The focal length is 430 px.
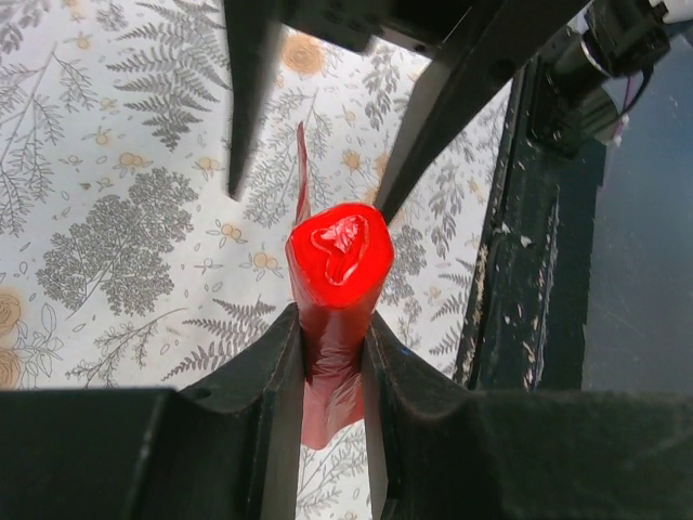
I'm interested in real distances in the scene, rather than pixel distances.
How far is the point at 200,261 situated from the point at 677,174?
2.041 feet

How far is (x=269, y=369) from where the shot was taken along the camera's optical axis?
0.289ft

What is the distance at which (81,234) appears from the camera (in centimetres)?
31.2

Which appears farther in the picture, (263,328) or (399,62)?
(399,62)

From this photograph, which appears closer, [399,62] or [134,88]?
[134,88]

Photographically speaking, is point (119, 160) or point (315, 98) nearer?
point (119, 160)

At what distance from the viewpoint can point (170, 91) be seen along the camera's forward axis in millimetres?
363

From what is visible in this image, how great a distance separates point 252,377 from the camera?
84 mm

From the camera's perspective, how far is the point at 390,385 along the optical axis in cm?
8.1

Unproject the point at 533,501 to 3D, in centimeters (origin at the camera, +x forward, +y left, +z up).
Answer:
(2.9, -1.3, -1.6)

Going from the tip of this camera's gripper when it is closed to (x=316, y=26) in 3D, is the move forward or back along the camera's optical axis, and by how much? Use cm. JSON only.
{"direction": "forward", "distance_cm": 2.6}

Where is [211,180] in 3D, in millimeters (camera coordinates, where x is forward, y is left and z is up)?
(355, 106, 70)

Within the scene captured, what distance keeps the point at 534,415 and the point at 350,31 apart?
17.8cm

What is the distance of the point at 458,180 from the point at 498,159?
6.5 cm

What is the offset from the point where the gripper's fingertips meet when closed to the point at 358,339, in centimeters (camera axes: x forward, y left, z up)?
(-3.1, -0.7, -0.3)

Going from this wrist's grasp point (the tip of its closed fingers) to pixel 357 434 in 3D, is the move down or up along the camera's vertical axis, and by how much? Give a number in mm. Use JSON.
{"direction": "down", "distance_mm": 120}

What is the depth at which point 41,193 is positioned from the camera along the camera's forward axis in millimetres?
310

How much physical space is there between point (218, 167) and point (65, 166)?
113 millimetres

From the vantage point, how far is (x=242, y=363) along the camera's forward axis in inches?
3.63

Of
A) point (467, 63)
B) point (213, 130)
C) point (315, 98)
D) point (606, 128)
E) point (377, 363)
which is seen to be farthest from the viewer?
point (606, 128)

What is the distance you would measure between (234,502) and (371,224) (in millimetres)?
76

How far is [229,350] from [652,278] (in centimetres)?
49.2

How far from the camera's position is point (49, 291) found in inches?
11.66

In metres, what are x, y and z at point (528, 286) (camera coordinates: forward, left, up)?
(0.439, -0.198, -0.023)

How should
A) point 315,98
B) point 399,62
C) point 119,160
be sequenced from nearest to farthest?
point 119,160 → point 315,98 → point 399,62

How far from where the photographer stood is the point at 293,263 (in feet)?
0.35

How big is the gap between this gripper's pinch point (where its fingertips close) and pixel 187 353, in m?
0.20
